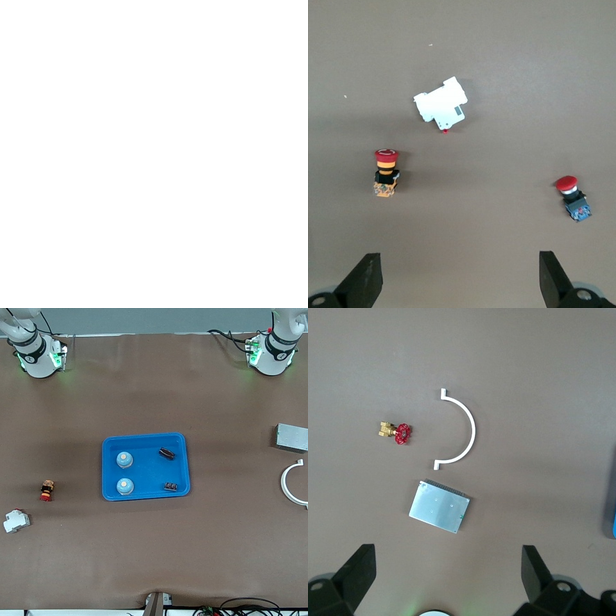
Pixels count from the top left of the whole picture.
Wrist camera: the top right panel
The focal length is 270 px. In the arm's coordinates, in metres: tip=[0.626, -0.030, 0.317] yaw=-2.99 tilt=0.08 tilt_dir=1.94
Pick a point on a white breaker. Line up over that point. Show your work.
White breaker: at (441, 104)
Spot straight below the gripper: (466, 158)
Error right in the image ~ -0.038 m
Error up in the image ~ 0.095 m
Image right, in the arm's axes = (cos(yaw), sin(yaw)) = (cos(-2.99), sin(-2.99)) = (-0.989, -0.151)
Image up, in the arm's axes = (-sin(yaw), cos(yaw)) = (0.151, -0.989)
Move = error right * image right + error up * image up = -0.038 * (-0.989, -0.151) + 0.095 * (0.151, -0.989) = (0.052, -0.088) m
Target = tip + move = (0.626, -0.030) + (0.052, -0.088) = (0.678, -0.118) m
Distance to move = sqrt(0.052**2 + (-0.088)**2) = 0.102 m
Lined up before the move (within 0.02 m)? 0.102 >= 0.02, so no
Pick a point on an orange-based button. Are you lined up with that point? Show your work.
Orange-based button: at (385, 173)
Spot straight below the gripper: (466, 158)
Error right in the image ~ -0.136 m
Error up in the image ~ -0.019 m
Image right, in the arm's axes = (cos(yaw), sin(yaw)) = (cos(-2.99), sin(-2.99)) = (-0.989, -0.151)
Image up, in the arm's axes = (-sin(yaw), cos(yaw)) = (0.151, -0.989)
Move = error right * image right + error up * image up = -0.136 * (-0.989, -0.151) + (-0.019) * (0.151, -0.989) = (0.132, 0.039) m
Target = tip + move = (0.626, -0.030) + (0.132, 0.039) = (0.758, 0.009) m
Distance to move = sqrt(0.132**2 + 0.039**2) = 0.138 m
Lined up (within 0.02 m)? 0.138 >= 0.02, so no
